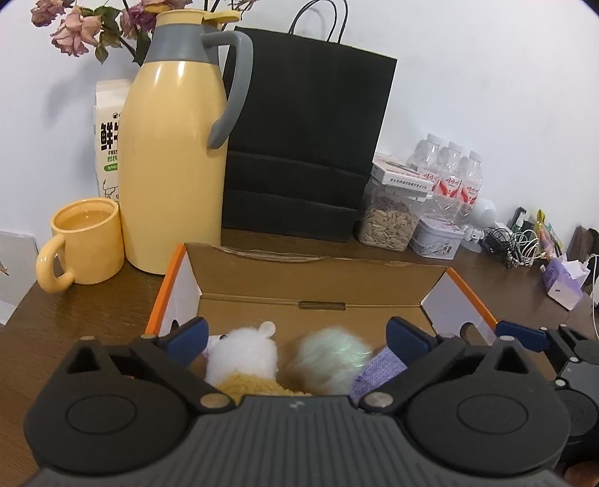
Any idea how far the yellow mug at x=84, y=244 is from the milk carton at x=109, y=131 (centimetres)?
Answer: Approximately 16 centimetres.
From the yellow jug at x=176, y=150, how far is the table at x=75, y=318 (centimetres)?
Answer: Approximately 21 centimetres.
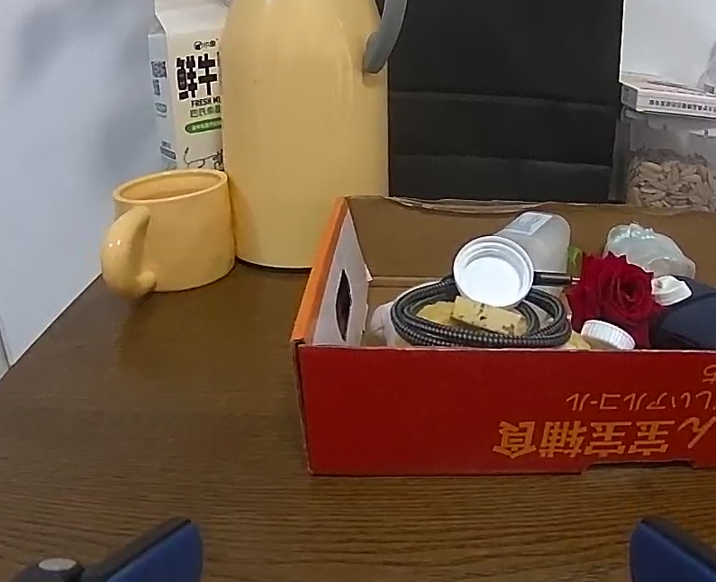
Any idea how far the orange cardboard box at x=602, y=419 is from pixel x=49, y=59 (centimetres)?
Answer: Approximately 77 centimetres.
From the yellow mug at x=170, y=234, how far is the yellow thermos jug at x=305, y=99 (centimetres)?
Answer: Approximately 14 centimetres.
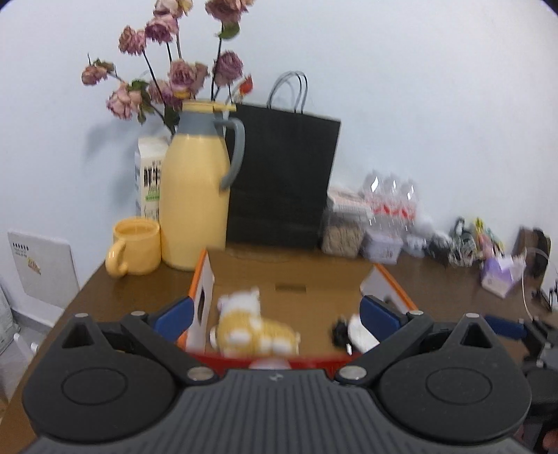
Any idea how far the yellow-and-white plush cat at x=251, y=325 is from the black-and-white plush at x=352, y=334 (centimetres)?
Answer: Approximately 15 centimetres.
From pixel x=197, y=79, how far is pixel x=346, y=96 (centimetres)?
Answer: Approximately 40 centimetres.
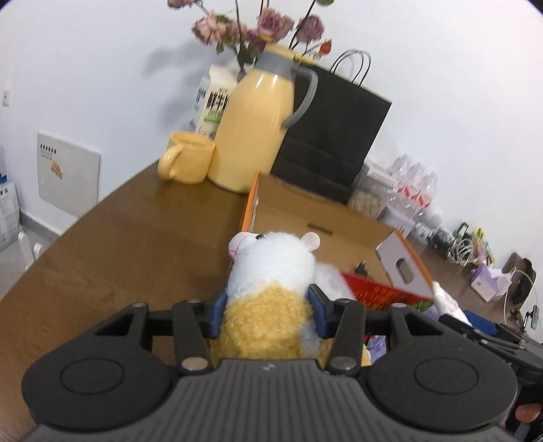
Any idea how far the plush hamster at x=271, y=285 is from the flask at x=251, y=135 (centimetres)?
Answer: Approximately 40 centimetres.
From the bench at x=118, y=245, how far is the bottles at x=412, y=187 (centimetres)?
Answer: Approximately 78 centimetres.
